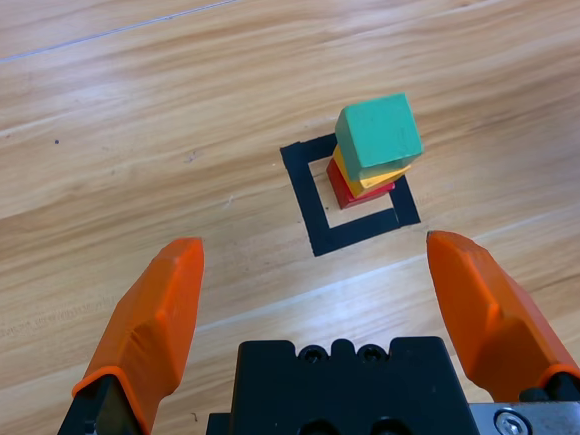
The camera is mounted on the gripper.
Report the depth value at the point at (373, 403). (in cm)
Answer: 6.8 cm
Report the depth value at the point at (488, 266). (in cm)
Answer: 10.9 cm
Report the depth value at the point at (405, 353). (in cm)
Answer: 7.7 cm
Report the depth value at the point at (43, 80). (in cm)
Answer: 35.9 cm
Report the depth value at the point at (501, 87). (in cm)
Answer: 37.8 cm
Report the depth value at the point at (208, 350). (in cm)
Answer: 33.0 cm
